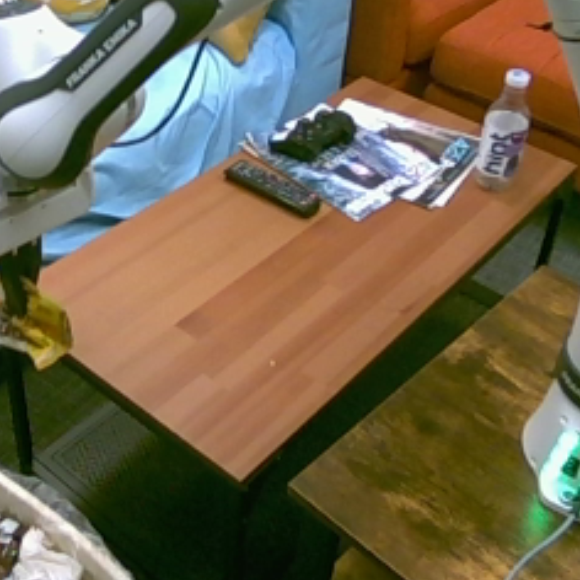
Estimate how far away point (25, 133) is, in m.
0.834
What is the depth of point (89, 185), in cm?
108.3
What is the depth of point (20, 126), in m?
0.834
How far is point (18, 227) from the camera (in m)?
1.020
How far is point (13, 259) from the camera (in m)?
1.040
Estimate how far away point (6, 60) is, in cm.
91.6
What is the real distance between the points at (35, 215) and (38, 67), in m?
0.178
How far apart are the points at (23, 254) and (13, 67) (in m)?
0.225
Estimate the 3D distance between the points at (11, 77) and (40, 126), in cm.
11.5
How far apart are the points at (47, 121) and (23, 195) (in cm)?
18.7
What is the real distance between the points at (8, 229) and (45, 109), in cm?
22.3
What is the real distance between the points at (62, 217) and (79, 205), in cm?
2.7
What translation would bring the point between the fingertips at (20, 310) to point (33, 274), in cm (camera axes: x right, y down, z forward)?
1.7, -4.3, -2.2
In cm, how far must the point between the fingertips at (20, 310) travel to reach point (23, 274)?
5.7
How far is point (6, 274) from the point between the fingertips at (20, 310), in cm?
5.8
